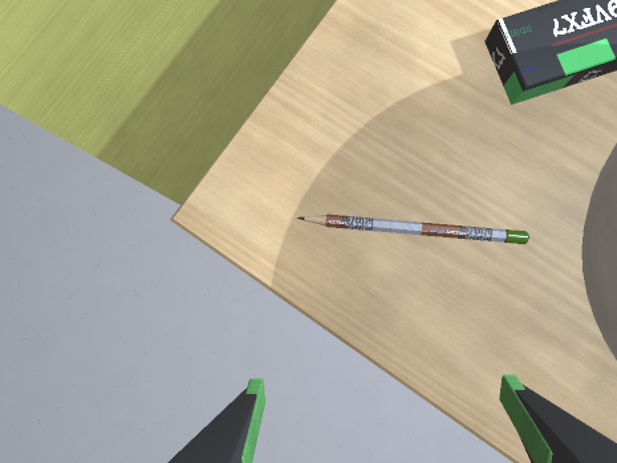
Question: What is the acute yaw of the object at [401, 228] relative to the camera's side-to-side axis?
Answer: Approx. 6°.

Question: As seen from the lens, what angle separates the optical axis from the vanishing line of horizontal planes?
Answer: Approx. 80°.

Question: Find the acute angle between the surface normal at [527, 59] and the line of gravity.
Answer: Approx. 0°.

